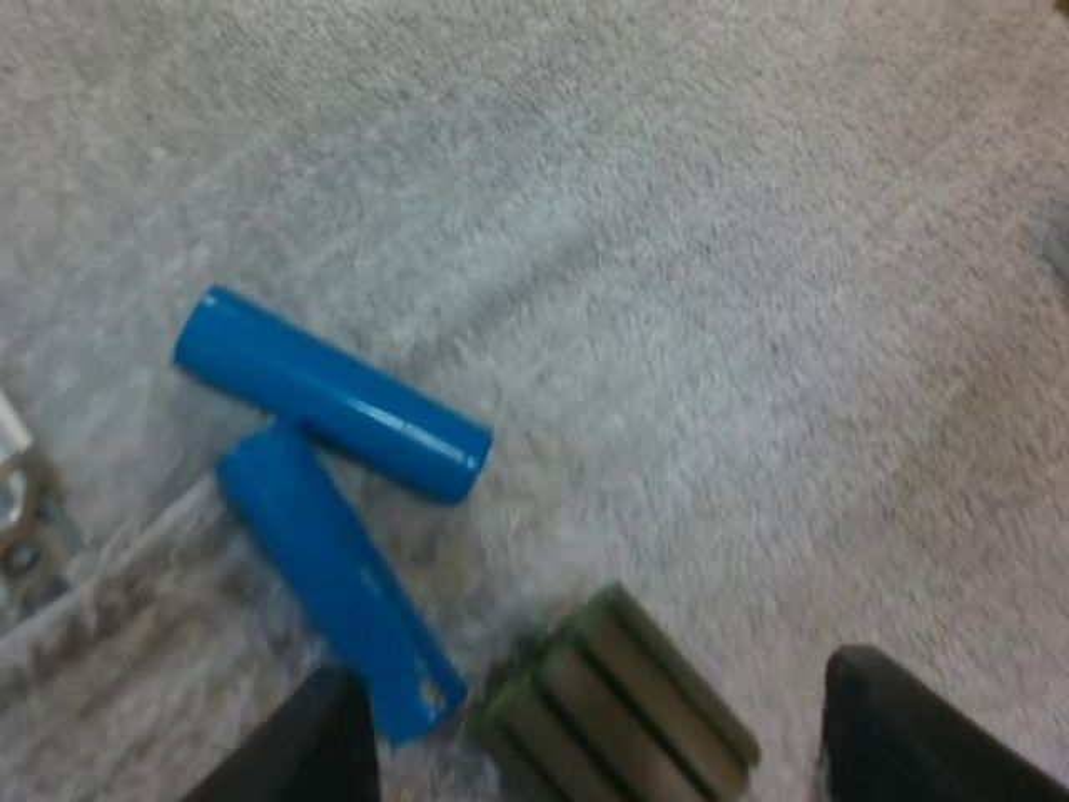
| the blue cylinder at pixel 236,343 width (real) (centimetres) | 1.8 |
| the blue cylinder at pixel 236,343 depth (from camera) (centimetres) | 20.1 |
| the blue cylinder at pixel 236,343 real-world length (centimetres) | 6.4 |
